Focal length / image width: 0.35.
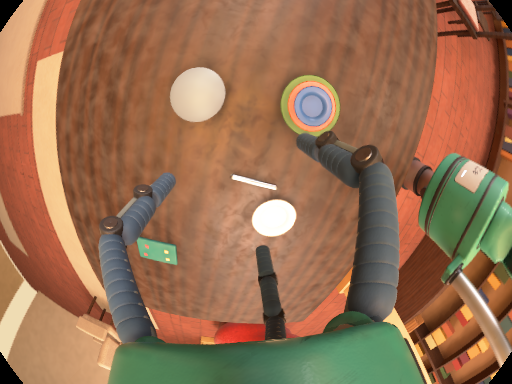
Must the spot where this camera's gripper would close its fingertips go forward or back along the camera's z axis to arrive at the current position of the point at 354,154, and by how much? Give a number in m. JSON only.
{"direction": "back", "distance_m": 0.092}

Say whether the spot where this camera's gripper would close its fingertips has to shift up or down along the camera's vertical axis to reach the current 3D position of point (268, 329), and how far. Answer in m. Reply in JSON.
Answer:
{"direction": "down", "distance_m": 0.098}

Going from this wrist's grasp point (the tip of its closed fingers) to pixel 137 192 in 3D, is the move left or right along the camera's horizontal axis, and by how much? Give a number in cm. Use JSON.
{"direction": "left", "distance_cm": 7.0}

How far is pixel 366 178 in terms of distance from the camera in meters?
0.062

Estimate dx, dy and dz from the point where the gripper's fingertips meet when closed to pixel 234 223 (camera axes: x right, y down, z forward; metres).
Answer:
(-0.039, 0.069, 0.247)

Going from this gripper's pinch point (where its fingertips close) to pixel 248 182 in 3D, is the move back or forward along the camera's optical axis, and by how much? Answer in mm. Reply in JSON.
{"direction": "forward", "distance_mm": 189}

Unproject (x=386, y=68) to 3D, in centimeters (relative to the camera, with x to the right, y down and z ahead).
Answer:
(29.5, -27.9, 26.7)

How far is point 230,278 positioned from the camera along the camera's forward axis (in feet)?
1.667

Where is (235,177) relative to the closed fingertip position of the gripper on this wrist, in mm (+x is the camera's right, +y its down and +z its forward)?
(-29, -31, 182)

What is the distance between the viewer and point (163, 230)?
40.8 cm

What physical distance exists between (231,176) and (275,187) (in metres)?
0.091

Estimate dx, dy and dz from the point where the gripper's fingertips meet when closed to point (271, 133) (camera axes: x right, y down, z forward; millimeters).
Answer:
(40, -113, 161)

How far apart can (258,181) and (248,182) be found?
20mm

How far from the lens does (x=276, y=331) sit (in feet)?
0.335

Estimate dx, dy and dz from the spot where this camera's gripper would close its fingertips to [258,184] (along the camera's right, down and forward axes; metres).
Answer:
(0.015, -0.018, 0.193)

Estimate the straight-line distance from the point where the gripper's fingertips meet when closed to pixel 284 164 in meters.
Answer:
0.212

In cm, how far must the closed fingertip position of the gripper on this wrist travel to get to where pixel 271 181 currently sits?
21.2

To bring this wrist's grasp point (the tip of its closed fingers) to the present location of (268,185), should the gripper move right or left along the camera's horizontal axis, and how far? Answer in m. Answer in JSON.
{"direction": "right", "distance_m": 0.035}

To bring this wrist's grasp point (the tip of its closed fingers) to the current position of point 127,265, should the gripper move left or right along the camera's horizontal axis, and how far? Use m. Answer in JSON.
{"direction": "left", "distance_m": 0.048}
